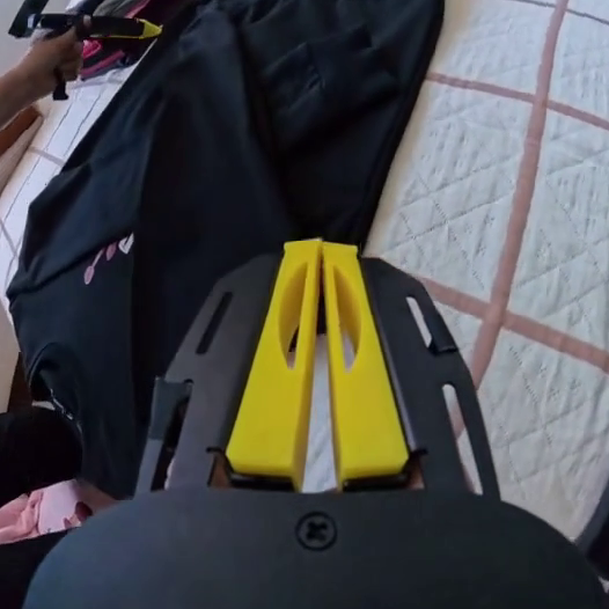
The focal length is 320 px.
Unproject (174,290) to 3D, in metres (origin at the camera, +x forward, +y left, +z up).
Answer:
(0.259, 0.109, 0.011)

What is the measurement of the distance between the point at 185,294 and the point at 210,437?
0.20m

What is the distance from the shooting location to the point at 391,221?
8.20 inches

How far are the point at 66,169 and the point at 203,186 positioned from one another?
32.0 cm

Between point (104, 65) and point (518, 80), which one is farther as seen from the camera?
point (104, 65)

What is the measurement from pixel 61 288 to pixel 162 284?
19.8 cm

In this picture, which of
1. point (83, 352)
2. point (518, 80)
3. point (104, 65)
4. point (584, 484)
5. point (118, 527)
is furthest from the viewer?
point (104, 65)

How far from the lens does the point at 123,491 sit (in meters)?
0.25

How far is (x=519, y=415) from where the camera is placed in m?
0.15

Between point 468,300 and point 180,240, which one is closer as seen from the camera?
point 468,300

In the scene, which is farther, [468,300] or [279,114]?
[279,114]

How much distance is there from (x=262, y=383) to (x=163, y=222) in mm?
253

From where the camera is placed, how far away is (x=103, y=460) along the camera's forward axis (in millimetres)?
266

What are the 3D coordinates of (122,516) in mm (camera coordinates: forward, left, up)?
(47, 34, -39)

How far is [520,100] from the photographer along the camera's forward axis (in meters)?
0.19

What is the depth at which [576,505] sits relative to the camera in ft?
0.42

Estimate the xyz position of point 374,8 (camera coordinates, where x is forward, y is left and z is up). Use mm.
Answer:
(250, -70, 314)

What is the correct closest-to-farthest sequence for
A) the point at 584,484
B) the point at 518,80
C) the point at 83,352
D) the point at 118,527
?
the point at 118,527
the point at 584,484
the point at 518,80
the point at 83,352

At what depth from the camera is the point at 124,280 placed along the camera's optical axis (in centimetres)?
28.9

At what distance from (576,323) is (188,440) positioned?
0.21m

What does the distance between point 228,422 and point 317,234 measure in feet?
0.56

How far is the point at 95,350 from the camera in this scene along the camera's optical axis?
290 mm

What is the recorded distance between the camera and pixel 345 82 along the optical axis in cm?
22.8
